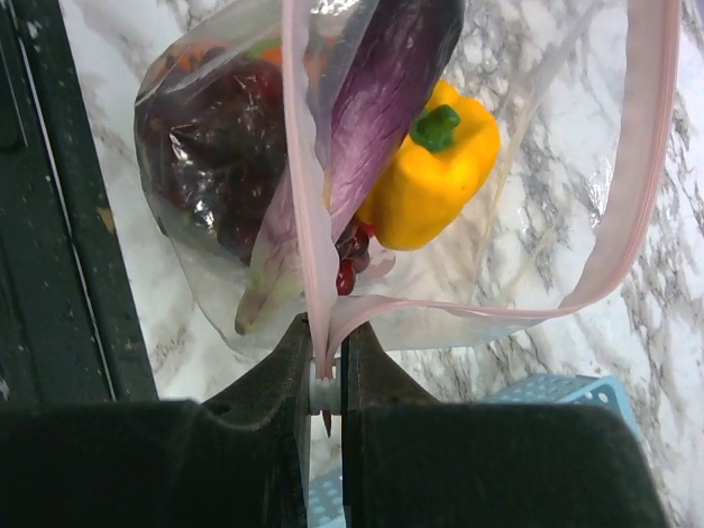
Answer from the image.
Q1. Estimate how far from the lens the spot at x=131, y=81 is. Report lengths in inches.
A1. Around 13.6 inches.

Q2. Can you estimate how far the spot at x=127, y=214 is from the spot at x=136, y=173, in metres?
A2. Around 0.033 metres.

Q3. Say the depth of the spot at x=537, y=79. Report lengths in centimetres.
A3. Around 46.7 centimetres.

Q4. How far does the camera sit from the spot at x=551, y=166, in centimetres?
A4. Around 46.4 centimetres.

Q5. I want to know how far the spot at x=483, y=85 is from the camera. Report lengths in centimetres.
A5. Around 44.5 centimetres.

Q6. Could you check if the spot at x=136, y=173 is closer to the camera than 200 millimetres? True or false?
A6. False.

